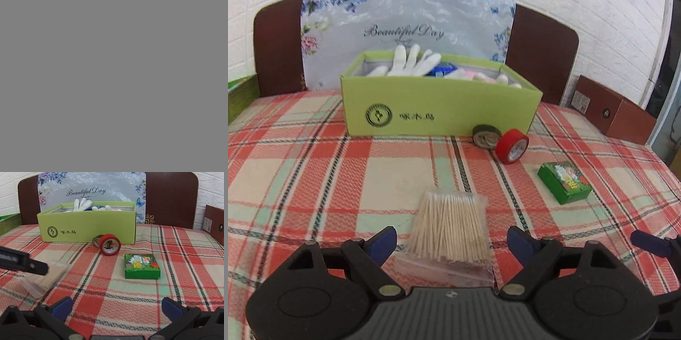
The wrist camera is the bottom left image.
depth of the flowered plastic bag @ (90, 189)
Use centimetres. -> 49.3 cm
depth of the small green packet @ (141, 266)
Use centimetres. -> 24.3 cm
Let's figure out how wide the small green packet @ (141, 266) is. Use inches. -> 2.4 in
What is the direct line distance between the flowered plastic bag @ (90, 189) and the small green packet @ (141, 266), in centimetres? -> 41.8 cm
